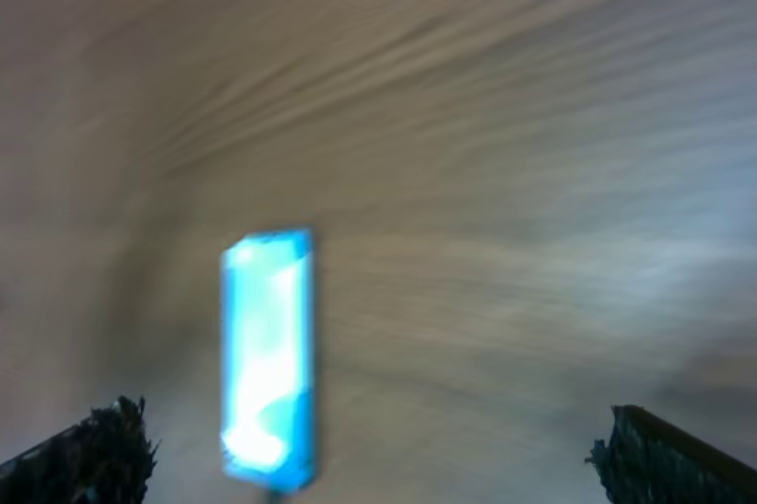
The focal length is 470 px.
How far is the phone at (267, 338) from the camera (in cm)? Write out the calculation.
True size ≈ 16.5 cm
Opposite edges: (267, 233), (267, 487)
Size in pixels = 487 − 233 = 254 px
Distance = focal length × true size ÷ size in pixels = 470 × 16.5 ÷ 254 = 30.5 cm
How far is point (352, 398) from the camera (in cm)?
27.3
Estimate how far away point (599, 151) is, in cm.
20.4
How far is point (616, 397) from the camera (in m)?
0.195
